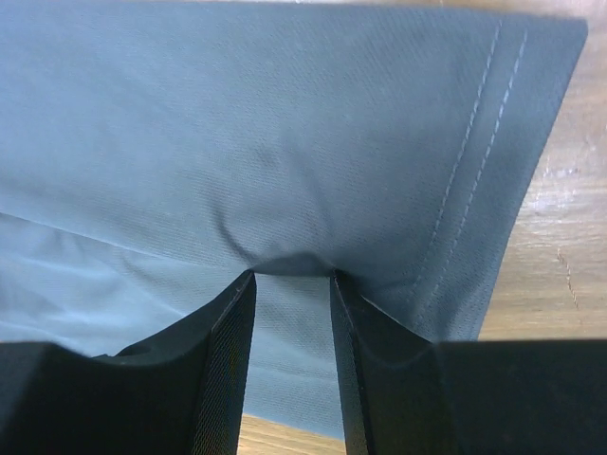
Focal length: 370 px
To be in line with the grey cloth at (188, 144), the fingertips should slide 40 millimetres to the left.
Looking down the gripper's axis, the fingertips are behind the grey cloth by 40 millimetres.
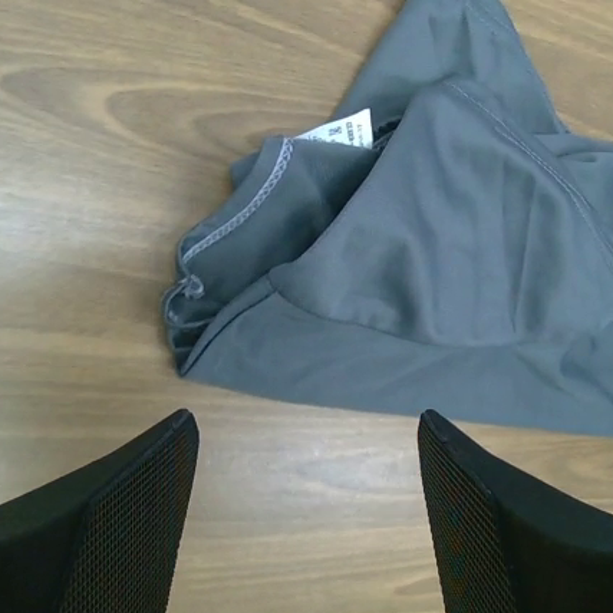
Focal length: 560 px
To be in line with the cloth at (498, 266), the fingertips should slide 87 millimetres to the right.
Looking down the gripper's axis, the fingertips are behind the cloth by 120 millimetres.
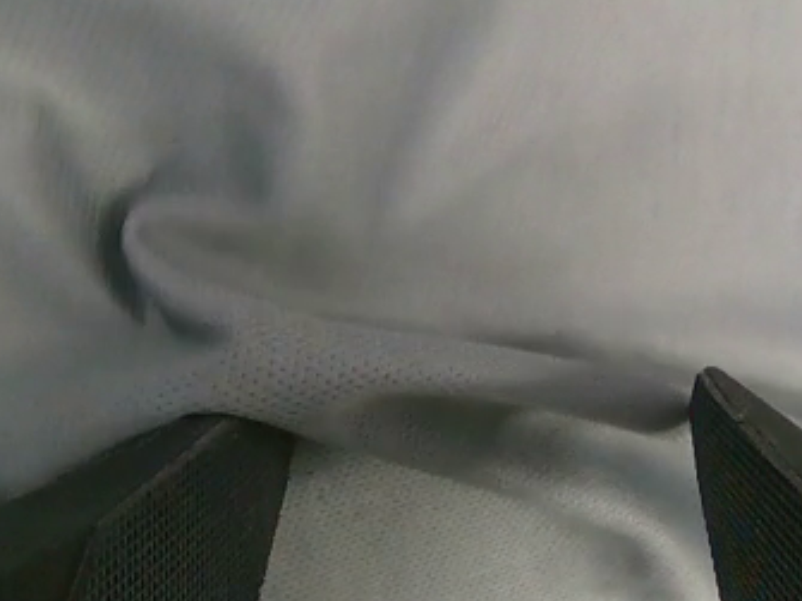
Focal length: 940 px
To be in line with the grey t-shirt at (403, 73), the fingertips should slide 14 millimetres to the left.
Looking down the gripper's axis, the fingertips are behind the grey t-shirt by 46 millimetres.
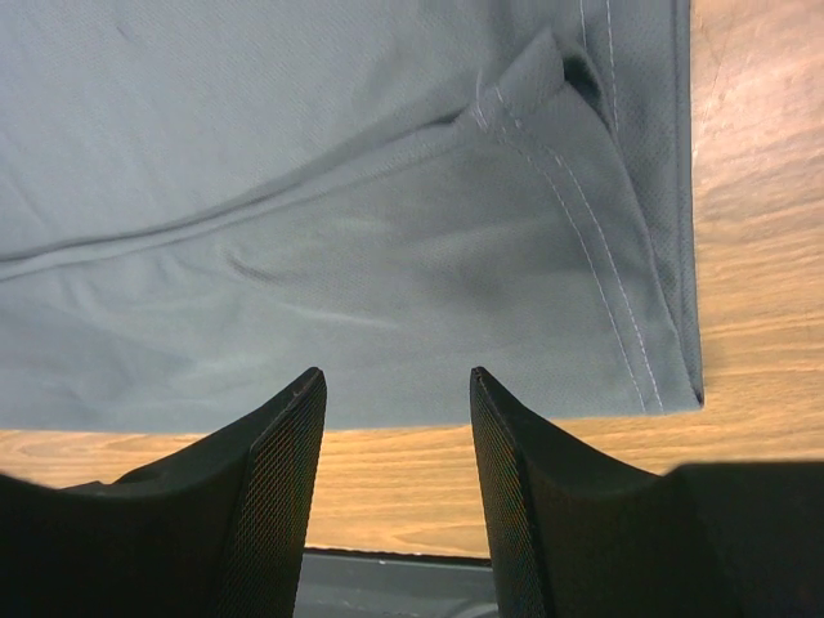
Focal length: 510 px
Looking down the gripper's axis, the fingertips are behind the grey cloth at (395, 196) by 61 millimetres.
